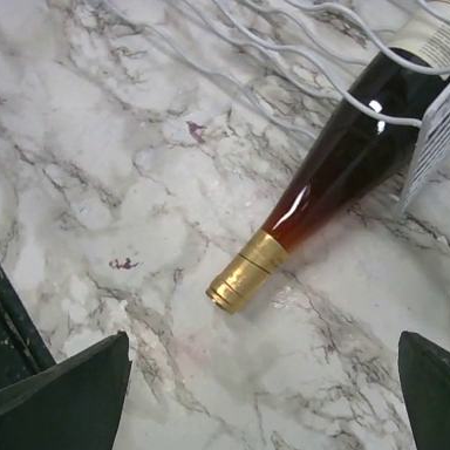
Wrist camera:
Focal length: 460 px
1. Going sideways, which direction moves the gripper toward the wine rack @ x=223, y=20: right or left? Answer in JSON.
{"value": "left"}
2. Is the gold cap @ x=259, y=258 more than 0.09 m distant from the gripper fingertips along a straight line? Answer in JSON.
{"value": true}
3. Take the wine rack @ x=223, y=20 as the reference point: in the frame, is the gold cap @ x=259, y=258 up or down from it? Answer in JSON.
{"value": "down"}
